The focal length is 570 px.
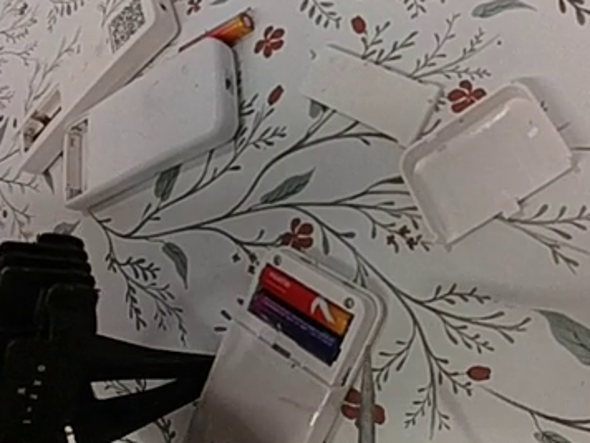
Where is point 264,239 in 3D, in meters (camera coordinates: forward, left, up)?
(0.244, 0.013, -0.008)

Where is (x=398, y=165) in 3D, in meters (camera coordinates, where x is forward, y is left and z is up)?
(0.212, -0.039, 0.021)

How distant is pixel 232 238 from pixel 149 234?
2.27 inches

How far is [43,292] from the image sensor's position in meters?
0.122

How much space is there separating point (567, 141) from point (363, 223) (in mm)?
83

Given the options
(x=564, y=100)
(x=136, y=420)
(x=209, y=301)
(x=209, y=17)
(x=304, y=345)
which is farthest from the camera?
(x=209, y=17)

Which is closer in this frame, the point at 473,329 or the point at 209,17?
the point at 473,329

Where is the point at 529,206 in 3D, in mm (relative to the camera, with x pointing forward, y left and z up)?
(181, -79, 5)

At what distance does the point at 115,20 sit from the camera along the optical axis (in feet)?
1.001

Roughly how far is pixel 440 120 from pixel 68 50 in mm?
289

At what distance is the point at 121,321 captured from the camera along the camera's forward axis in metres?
0.293

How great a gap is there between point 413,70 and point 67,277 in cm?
15.1

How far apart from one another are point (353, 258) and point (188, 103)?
10.9 centimetres

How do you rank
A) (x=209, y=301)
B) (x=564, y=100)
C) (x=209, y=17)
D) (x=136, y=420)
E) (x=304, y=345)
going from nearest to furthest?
(x=564, y=100) < (x=304, y=345) < (x=136, y=420) < (x=209, y=301) < (x=209, y=17)

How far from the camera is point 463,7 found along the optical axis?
205mm

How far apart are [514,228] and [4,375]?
0.161 meters

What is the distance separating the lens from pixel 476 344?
18.5 centimetres

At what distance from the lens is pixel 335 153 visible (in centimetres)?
22.9

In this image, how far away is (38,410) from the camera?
134mm

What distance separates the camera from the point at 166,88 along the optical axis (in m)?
0.270

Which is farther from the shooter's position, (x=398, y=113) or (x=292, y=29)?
(x=292, y=29)

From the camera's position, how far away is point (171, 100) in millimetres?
267

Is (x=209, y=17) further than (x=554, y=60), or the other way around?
(x=209, y=17)
